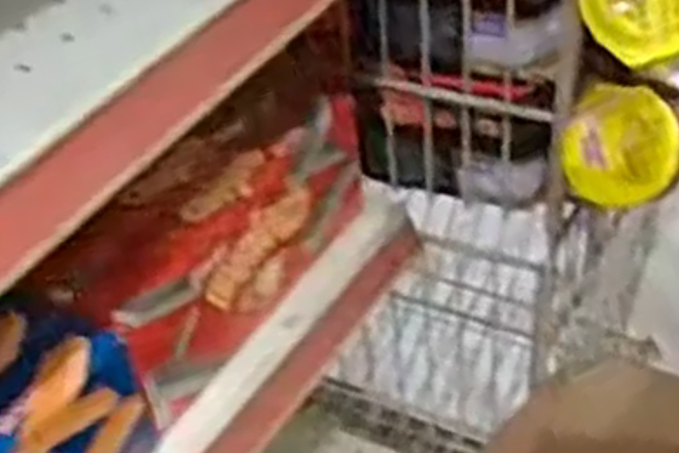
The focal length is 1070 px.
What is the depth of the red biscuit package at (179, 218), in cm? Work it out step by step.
Edges: (58, 302), (338, 24)
Physical span ~ 21.2 cm
Apparent span = sqrt((338 - 58)**2 + (302 - 24)**2) = 395 px
Depth = focal length * physical span / apparent span = 1070 * 21.2 / 395 = 57.4 cm
